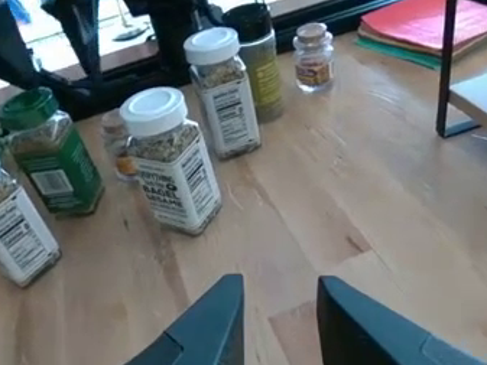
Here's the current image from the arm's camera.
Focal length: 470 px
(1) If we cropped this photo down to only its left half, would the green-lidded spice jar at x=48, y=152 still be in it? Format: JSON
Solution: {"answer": "yes"}
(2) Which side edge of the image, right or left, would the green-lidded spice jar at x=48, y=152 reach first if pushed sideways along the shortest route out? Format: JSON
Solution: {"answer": "left"}
